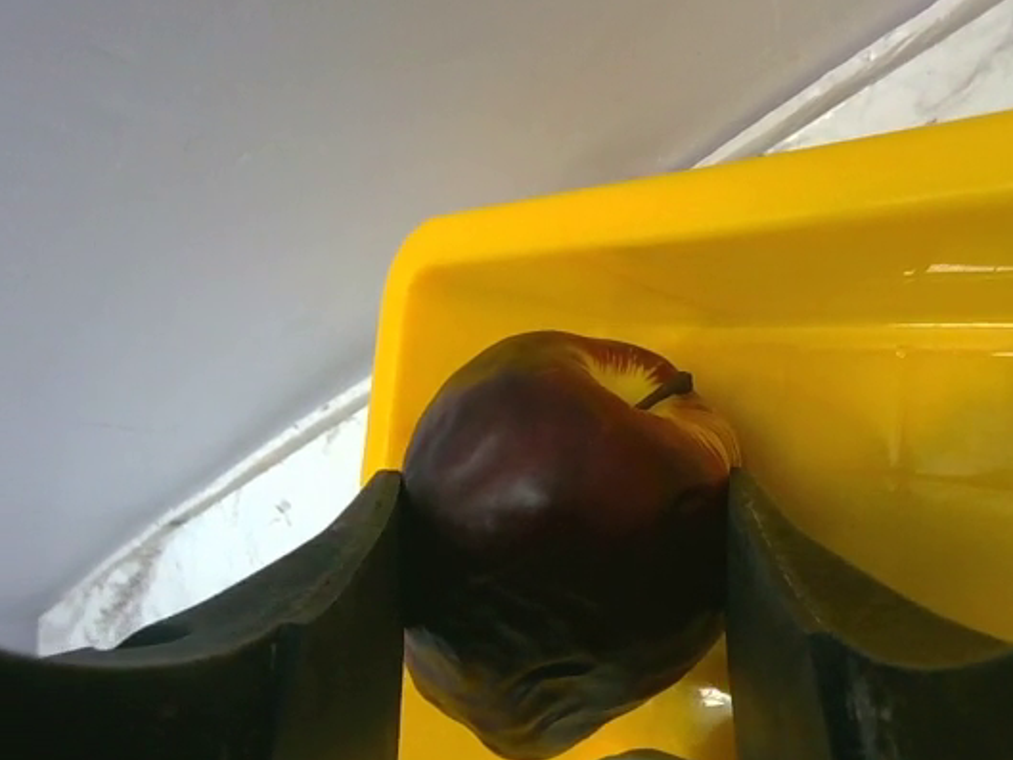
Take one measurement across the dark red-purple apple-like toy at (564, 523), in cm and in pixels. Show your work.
Real span ≈ 7.5 cm
Edges: (542, 759), (583, 338)
Span in the image = √((583 − 542)² + (759 − 338)²) = 423 px
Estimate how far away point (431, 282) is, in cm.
17.1
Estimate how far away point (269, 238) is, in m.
0.212
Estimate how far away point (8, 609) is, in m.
0.665
